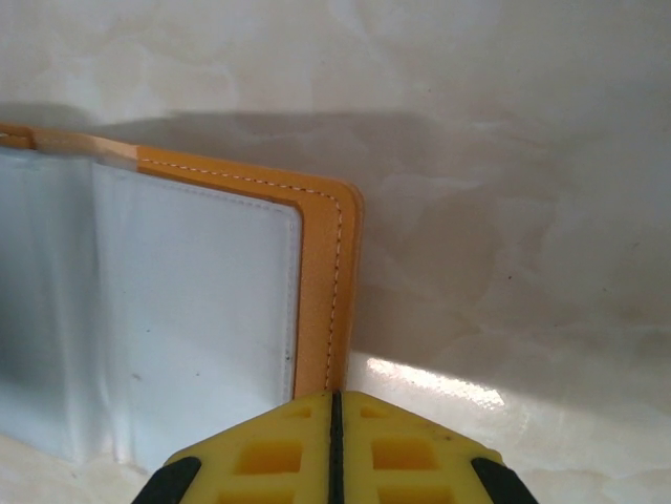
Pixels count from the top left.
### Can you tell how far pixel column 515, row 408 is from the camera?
approximately 10.2 cm

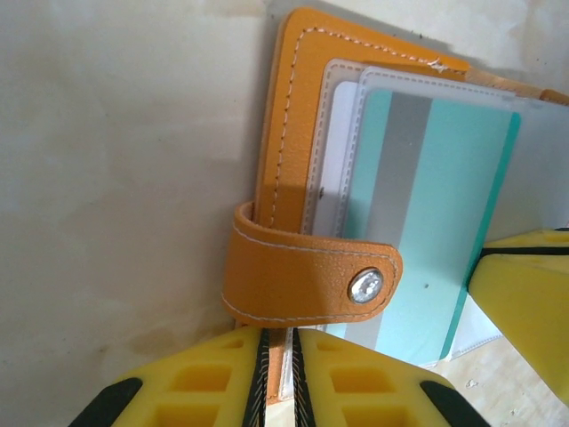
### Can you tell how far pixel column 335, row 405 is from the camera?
approximately 5.7 cm

